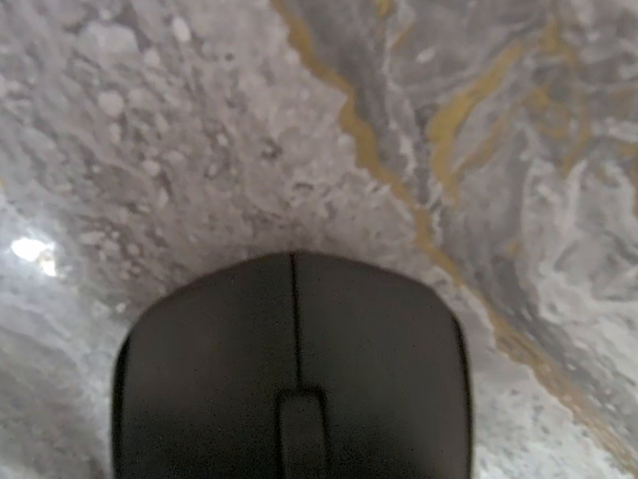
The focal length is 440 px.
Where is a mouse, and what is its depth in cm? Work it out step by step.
Position in the image: (294, 400)
Edges: (111, 449), (471, 449)
Span in the image = 471 − 111 = 360 px
Physical span ≈ 5.4 cm
Distance from the camera = focal length × physical span ÷ span in the image = 440 × 5.4 ÷ 360 = 6.6 cm
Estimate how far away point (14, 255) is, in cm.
6.9
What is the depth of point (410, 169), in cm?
6.8
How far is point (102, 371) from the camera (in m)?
0.080
